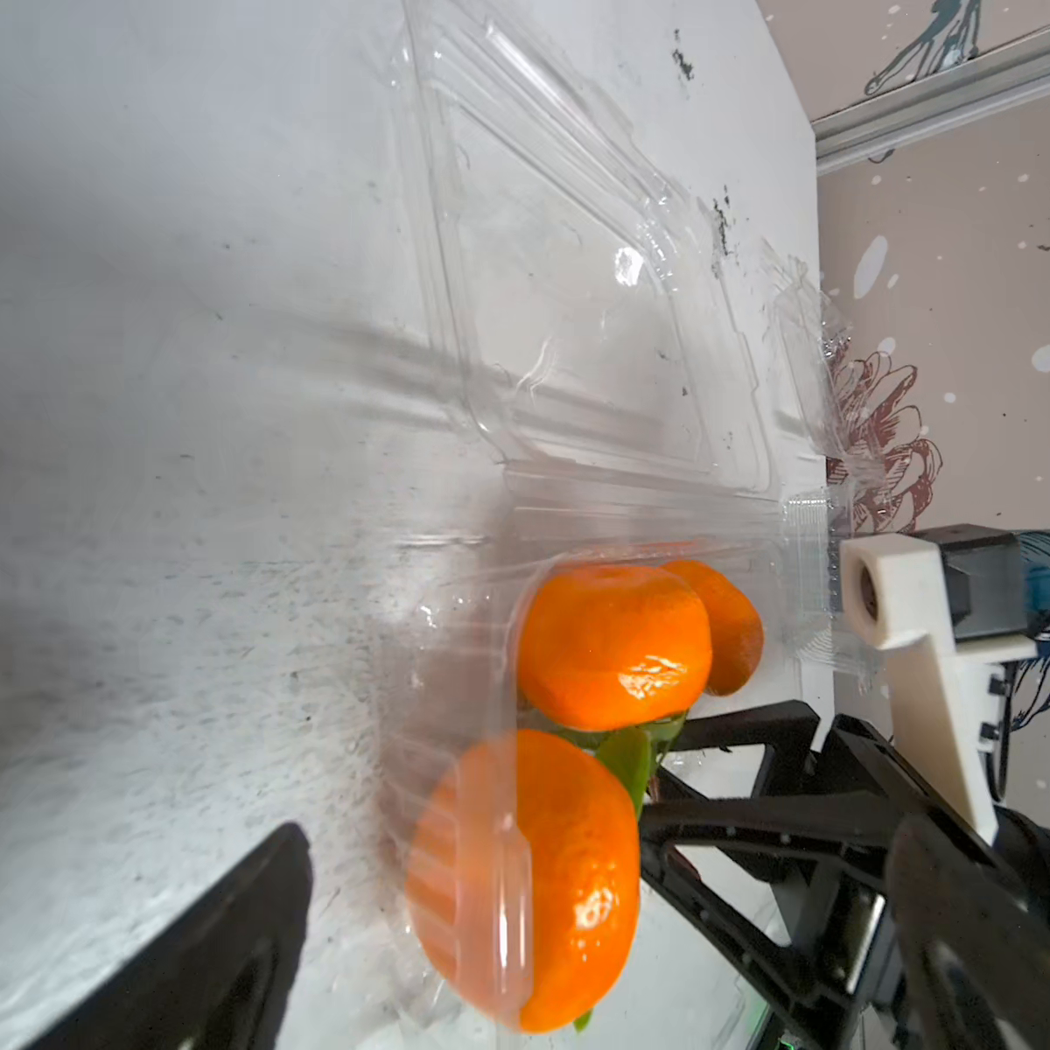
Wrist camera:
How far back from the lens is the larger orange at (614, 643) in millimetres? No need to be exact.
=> Roughly 167 millimetres from the viewpoint.
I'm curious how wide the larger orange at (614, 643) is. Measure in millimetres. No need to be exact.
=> It measures about 60 millimetres.
